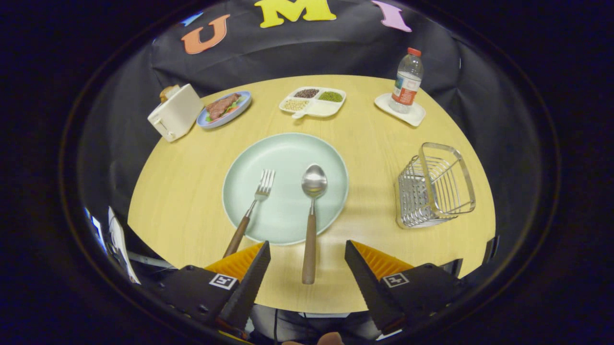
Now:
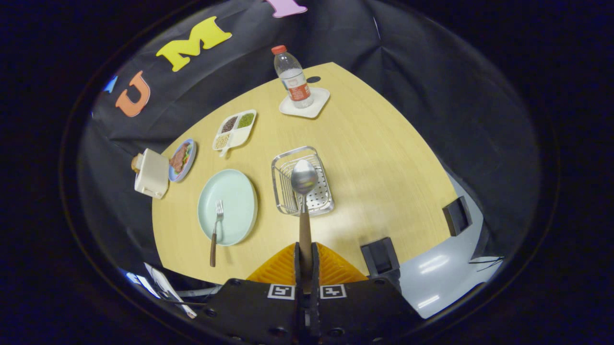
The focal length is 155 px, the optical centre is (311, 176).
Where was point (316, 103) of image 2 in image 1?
[412, 115]
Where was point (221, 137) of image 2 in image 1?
[294, 101]
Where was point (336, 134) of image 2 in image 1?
[431, 149]
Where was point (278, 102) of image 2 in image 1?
[373, 96]
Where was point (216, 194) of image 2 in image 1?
[266, 160]
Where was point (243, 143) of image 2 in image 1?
[327, 116]
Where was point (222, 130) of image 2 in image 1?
[296, 95]
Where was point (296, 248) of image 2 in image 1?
on the gripper
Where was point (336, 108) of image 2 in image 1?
[429, 127]
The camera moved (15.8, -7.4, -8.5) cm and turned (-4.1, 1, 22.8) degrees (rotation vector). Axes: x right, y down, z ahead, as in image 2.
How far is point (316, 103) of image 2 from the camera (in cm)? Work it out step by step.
Match in image 1: (412, 115)
Lens distortion: too large to triangulate
Estimated depth ≈ 39.8 cm
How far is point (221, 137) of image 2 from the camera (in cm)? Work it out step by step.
Match in image 1: (294, 101)
Lens distortion: too large to triangulate
Estimated depth ≈ 44.0 cm
